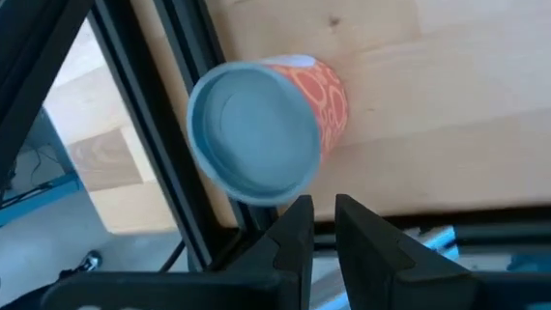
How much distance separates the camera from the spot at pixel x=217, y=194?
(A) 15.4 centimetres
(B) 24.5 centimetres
B
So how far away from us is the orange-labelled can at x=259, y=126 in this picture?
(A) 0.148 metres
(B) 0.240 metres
A
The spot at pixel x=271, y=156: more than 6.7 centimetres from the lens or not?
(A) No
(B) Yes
B
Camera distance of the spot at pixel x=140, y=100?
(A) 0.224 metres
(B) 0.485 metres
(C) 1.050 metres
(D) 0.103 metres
A
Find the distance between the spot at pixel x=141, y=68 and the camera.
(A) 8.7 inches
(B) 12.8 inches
A
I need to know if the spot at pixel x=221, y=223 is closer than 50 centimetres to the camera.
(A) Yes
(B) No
A
